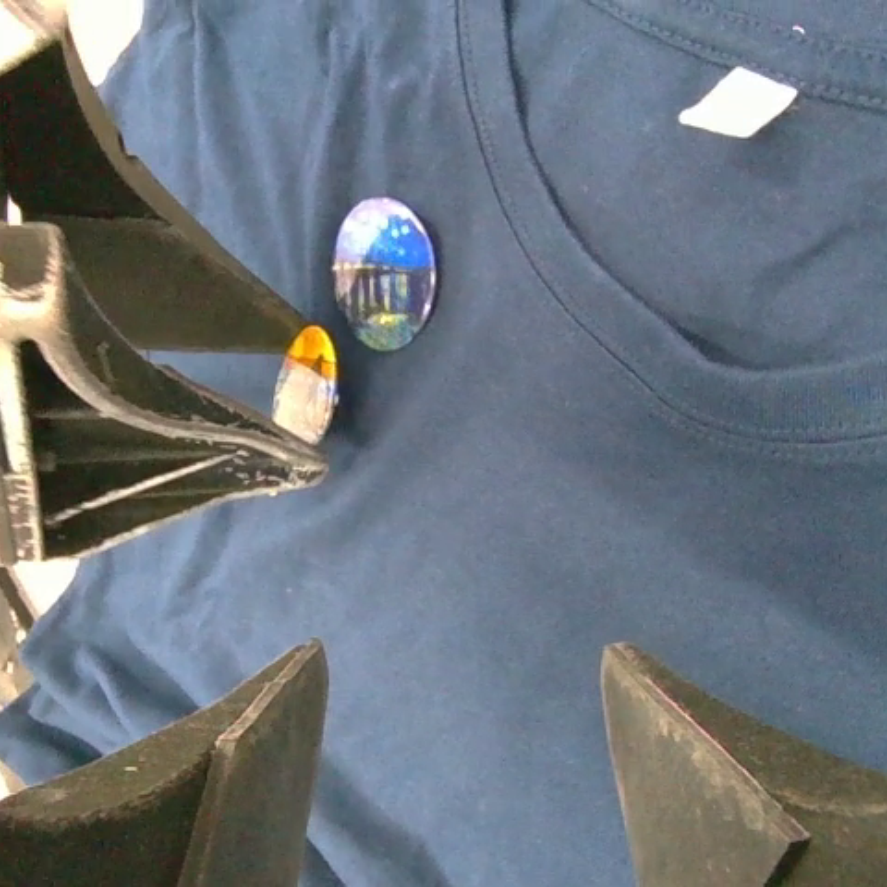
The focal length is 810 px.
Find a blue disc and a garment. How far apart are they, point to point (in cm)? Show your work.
Blue disc: at (383, 257), depth: about 23.7 cm
Garment: at (797, 429), depth: about 16.5 cm
Difference across the image: about 10.8 cm
Depth difference = 23.7 - 16.5 = 7.2 cm
Distance = sqrt(difference across the image^2 + depth difference^2) = sqrt(10.8^2 + 7.2^2) = 13.0 cm
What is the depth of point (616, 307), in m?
0.192
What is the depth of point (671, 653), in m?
0.190
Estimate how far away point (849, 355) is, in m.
0.158
